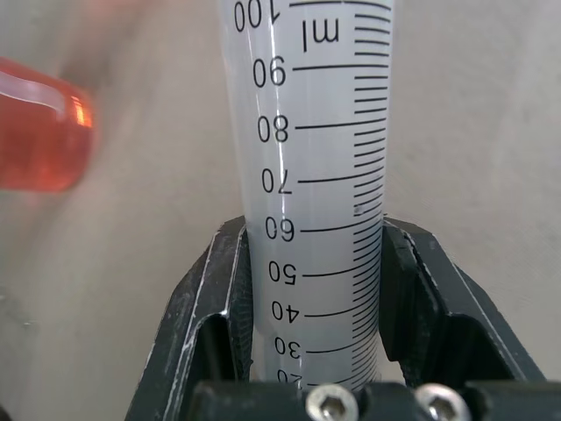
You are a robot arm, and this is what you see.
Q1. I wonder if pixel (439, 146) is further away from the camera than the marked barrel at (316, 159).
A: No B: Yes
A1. B: Yes

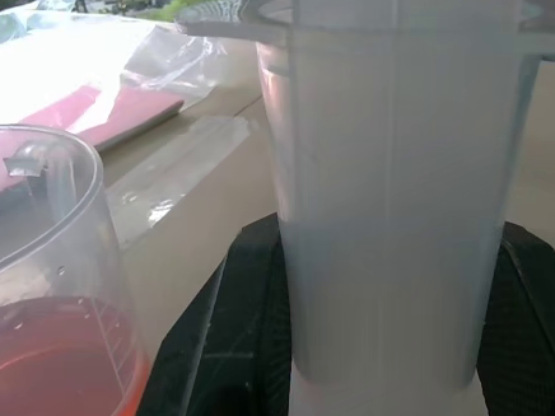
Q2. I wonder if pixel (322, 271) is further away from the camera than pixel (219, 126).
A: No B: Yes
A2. A: No

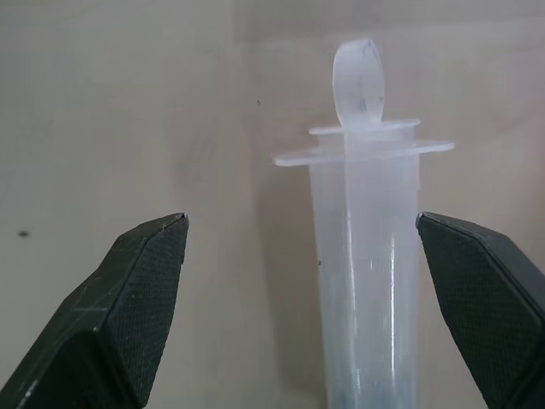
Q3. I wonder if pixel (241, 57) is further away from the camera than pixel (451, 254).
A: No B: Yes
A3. B: Yes

